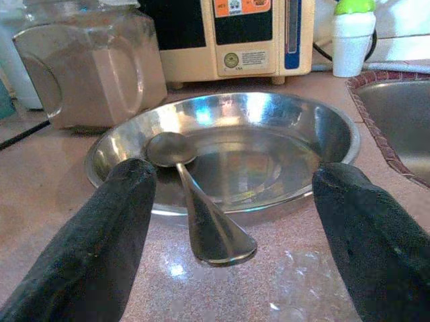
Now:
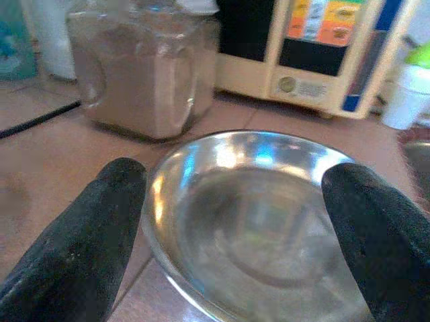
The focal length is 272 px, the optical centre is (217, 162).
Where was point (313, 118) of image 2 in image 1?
[269, 87]
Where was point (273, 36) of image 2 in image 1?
[205, 20]
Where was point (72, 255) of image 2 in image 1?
on the gripper
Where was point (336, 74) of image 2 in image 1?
[269, 38]
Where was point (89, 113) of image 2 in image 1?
[55, 123]
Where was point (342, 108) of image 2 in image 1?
[286, 67]
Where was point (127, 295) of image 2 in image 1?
hidden
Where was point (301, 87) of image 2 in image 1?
[244, 59]
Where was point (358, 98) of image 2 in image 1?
[297, 54]
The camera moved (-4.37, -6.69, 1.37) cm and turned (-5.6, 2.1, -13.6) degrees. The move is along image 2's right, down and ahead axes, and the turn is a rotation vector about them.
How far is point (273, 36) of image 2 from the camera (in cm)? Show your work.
Same point in image 1: (205, 20)
Lens distortion: small
Without the rotation = (205, 20) rotated by (5.6, -2.1, 13.6) degrees = (233, -15)
Parallax in y = -15 - 36 = -51 px
Pixels from centre = -15 - 162 = -177 px
Depth = (focal length × move down - pixels from centre × move ahead) / parallax = (272 × (-6.69) - (-177) × 1.37) / (-51) = (-1819.68 - (-242.49)) / (-51) = -1577.19 / (-51) = 30.9 cm
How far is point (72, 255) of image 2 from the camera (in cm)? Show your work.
Same point in image 1: it moves with the camera, so can't triangulate
Estimated depth ≈ 5.8 cm
